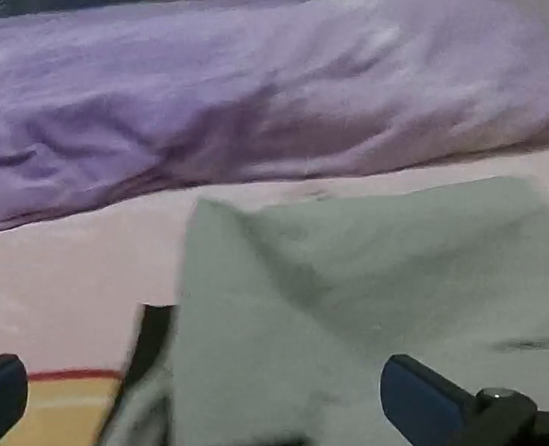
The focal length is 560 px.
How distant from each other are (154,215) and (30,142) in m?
0.14

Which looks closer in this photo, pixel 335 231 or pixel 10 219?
pixel 335 231

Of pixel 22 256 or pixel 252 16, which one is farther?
pixel 252 16

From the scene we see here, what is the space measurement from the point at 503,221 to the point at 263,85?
276 mm

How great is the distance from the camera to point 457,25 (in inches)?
29.89

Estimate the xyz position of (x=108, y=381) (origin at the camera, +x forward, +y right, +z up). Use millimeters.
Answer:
(260, -81, -79)

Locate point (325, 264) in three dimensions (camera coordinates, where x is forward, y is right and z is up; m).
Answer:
(0.230, 0.021, -0.017)

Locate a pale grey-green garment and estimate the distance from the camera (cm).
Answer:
(407, 290), 22.8 cm

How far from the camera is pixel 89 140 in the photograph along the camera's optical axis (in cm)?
45.0

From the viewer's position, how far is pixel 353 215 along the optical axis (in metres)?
0.25

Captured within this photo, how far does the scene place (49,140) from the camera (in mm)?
444

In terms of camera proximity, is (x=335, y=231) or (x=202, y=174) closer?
(x=335, y=231)

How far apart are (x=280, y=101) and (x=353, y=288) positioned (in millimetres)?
287

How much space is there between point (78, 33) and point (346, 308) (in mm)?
548

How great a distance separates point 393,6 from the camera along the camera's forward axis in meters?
0.75

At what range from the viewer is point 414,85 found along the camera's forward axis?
535 mm

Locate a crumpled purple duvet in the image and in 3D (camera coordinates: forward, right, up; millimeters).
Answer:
(63, 126), at (452, -180, 84)

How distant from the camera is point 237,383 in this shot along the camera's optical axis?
0.18 m

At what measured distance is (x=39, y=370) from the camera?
260 mm
